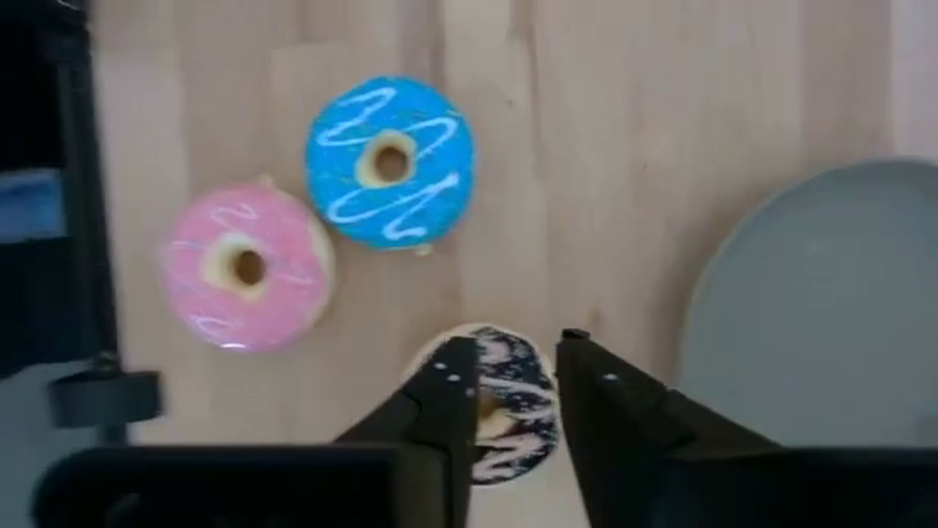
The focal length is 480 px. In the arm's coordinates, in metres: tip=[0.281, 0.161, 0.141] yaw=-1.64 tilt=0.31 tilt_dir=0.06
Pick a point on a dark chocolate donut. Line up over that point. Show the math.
Dark chocolate donut: pixel (512, 418)
Where the gripper would land: (501, 288)
Error right in the image ≈ 0.004 m
Error up in the image ≈ -0.062 m
Image right, in the arm's axes = (cos(yaw), sin(yaw)) = (cos(-1.64), sin(-1.64)) = (-0.069, -0.998)
Image up, in the arm's axes = (-sin(yaw), cos(yaw)) = (0.998, -0.069)
Move = error right × image right + error up × image up = 0.004 × (-0.069, -0.998) + (-0.062) × (0.998, -0.069) = (-0.062, 0.000) m
Target = tip + move = (0.281, 0.161) + (-0.062, 0.000) = (0.219, 0.161) m
Distance to move = √((-0.062)² + 0.000²) = 0.062 m
Lined up to begin with (within 0.02 m)? 0.062 ≥ 0.02, so no
